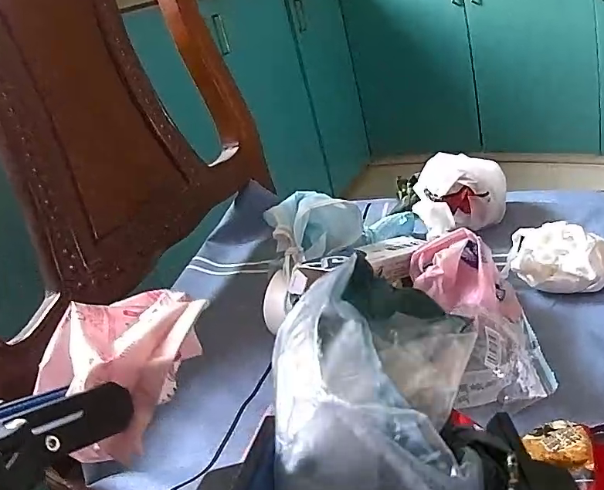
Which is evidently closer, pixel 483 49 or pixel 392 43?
pixel 483 49

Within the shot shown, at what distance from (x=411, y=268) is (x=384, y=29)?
4.660 feet

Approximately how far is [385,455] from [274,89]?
1213mm

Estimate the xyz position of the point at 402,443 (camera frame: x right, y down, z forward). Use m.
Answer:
(0.019, 0.040, 0.088)

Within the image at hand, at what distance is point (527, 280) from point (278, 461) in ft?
0.893

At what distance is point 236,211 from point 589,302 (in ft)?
1.248

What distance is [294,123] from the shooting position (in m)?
1.309

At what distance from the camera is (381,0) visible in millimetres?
1454

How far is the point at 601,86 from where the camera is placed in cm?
126.6

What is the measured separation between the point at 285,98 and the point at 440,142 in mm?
661

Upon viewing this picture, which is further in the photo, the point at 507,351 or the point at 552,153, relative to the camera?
the point at 552,153

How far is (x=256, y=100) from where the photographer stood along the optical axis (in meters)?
1.144

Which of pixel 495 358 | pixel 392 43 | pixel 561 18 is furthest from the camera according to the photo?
pixel 392 43

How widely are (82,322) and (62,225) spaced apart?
0.199 metres

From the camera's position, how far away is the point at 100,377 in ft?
0.517

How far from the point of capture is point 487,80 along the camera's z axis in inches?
56.83

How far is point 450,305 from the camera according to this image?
299 millimetres

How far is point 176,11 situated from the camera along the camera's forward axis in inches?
18.71

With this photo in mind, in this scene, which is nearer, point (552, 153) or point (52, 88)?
point (52, 88)

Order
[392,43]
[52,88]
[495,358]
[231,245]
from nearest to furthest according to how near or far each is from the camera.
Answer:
[495,358] → [52,88] → [231,245] → [392,43]

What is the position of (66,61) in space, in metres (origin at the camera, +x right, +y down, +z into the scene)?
(-0.211, -0.164, 0.360)

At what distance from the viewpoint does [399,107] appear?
5.372 feet

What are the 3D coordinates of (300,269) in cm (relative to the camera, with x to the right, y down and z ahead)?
(-0.1, 1.6, 31.1)
